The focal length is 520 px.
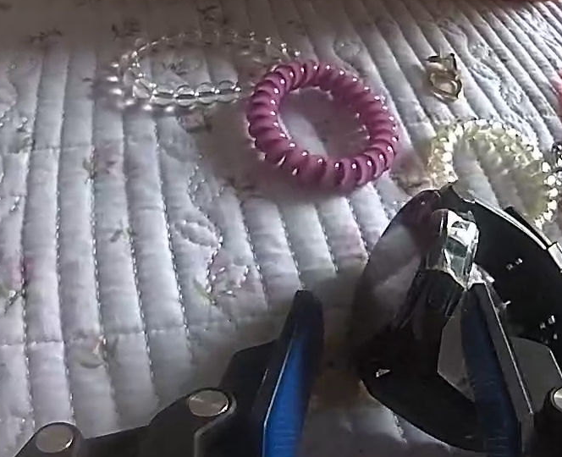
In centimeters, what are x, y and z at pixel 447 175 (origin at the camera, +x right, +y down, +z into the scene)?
(5.6, -1.8, 17.0)

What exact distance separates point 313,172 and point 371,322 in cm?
5.8

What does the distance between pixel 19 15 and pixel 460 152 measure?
19.0 cm

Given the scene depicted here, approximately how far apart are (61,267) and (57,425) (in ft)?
0.212

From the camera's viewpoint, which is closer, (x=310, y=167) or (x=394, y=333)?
(x=394, y=333)

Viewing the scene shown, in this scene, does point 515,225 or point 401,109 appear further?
point 401,109

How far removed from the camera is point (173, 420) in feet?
0.251

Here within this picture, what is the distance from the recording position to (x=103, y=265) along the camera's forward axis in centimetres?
13.4

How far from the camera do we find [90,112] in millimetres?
165

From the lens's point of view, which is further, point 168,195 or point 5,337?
point 168,195

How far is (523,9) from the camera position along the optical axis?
255 mm

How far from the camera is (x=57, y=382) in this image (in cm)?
11.5

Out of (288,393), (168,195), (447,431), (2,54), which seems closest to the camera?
(288,393)

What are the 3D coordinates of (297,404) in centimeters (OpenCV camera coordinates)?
(0.2, 3.1, 8.8)

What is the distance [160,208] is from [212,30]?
8.9 cm

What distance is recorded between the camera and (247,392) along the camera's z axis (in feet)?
0.274

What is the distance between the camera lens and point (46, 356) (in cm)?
11.8

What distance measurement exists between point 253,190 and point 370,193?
3.6 centimetres

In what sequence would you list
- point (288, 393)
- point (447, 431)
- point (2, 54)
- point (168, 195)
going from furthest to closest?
point (2, 54) → point (168, 195) → point (447, 431) → point (288, 393)

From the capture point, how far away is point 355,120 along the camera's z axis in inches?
7.05

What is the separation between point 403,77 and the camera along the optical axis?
0.196m

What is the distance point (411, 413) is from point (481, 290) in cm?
3.4

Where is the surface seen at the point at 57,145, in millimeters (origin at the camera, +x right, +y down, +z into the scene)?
(-73, -24, 156)
